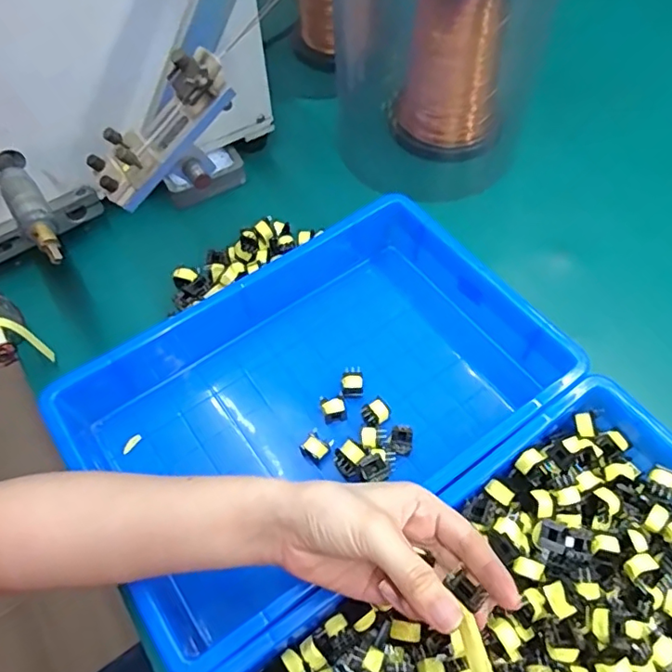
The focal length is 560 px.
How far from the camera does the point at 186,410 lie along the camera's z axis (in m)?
0.485

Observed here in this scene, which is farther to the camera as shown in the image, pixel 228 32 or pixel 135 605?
pixel 228 32

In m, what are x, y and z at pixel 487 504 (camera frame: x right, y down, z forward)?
(0.106, 0.118, 0.386)

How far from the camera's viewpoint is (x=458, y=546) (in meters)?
0.302

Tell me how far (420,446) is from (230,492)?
0.189 meters

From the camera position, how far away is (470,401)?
48.5 cm

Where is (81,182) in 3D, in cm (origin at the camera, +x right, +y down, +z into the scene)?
(-25.3, -15.2, 55.4)

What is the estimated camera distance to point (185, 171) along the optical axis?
44.9 centimetres

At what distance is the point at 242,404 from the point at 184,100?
24.8 centimetres

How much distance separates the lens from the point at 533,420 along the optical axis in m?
0.410

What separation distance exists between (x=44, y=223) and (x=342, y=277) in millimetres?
265

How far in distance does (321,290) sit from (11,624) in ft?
3.197

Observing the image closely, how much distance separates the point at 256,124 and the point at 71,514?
0.456 meters

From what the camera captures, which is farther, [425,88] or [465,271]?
[425,88]

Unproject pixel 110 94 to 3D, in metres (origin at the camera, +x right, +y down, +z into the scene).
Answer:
(-0.210, -0.225, 0.521)

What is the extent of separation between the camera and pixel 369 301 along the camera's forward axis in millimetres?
545

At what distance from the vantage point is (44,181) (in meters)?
0.534

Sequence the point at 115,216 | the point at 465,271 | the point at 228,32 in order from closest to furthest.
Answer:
1. the point at 228,32
2. the point at 465,271
3. the point at 115,216

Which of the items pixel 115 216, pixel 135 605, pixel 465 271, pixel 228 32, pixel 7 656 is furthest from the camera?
pixel 7 656

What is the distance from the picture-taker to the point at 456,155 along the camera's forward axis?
0.636 meters

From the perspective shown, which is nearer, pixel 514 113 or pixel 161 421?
pixel 161 421

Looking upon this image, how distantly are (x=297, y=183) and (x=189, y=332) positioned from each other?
0.875 ft

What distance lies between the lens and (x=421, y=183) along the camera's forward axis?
0.641 metres
